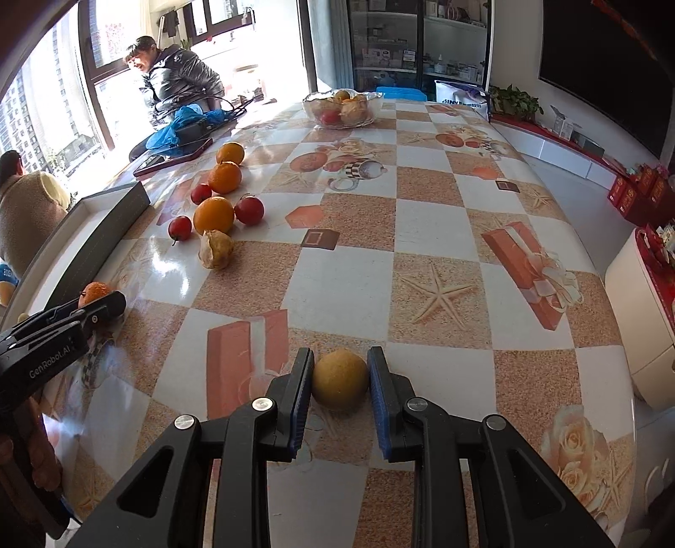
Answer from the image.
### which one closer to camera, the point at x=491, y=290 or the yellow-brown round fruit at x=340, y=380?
The yellow-brown round fruit at x=340, y=380

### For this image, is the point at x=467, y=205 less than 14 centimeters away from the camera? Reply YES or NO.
NO

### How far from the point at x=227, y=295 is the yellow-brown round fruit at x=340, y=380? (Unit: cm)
9.9 centimeters

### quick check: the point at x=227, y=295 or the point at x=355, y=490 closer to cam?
The point at x=355, y=490

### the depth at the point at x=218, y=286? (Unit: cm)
16.4 centimeters

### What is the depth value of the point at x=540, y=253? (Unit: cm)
16.1 centimeters

